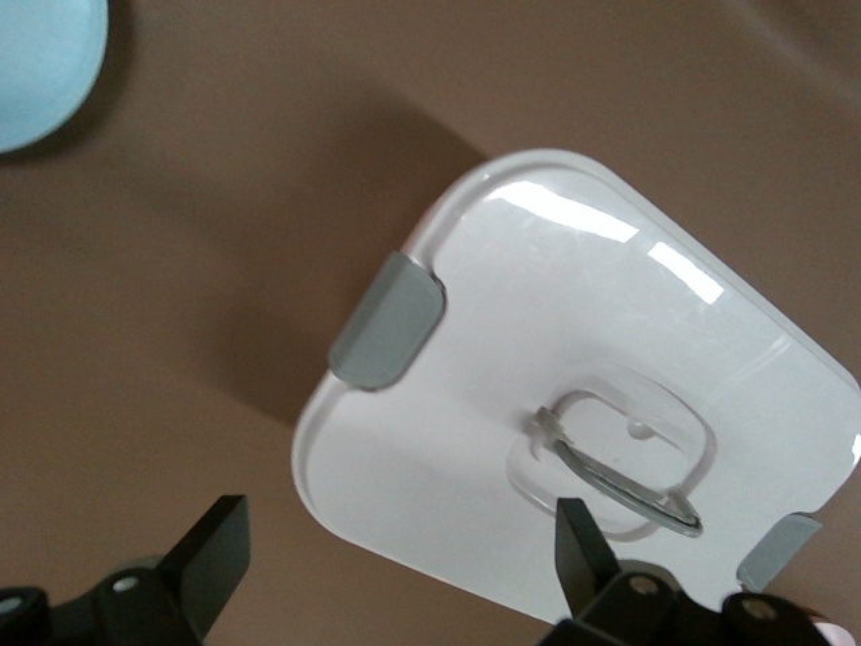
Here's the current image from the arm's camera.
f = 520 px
- up or down, tool frame, gripper line to the white lid located at (592, 390), how far
In centimeters, please.
= 1.9 up
- Compute the distance along the gripper's forward axis from the finger tips to the white lid located at (592, 390). In centimeters, please. Leave out the unit.
= 11.7
- my fingertips and the blue plate located at (39, 62): how far apart, in centimeters? Leave out the unit.
= 34.5
- How much lateral travel brings the tool tip in line with the white lid located at (592, 390), in centimeters?
= 9.5 right
